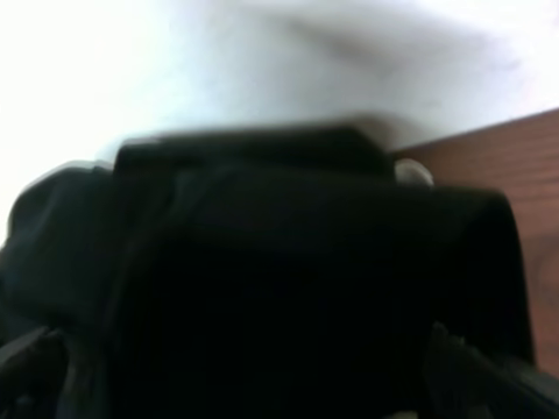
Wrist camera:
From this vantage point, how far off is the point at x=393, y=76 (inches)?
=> around 8.6in
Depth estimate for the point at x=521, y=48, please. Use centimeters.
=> around 20.7cm
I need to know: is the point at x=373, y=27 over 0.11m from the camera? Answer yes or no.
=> yes
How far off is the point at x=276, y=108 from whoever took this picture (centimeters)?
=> around 23.3cm
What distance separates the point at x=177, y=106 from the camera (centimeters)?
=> around 22.3cm
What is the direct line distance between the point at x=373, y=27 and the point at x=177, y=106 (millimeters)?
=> around 116mm
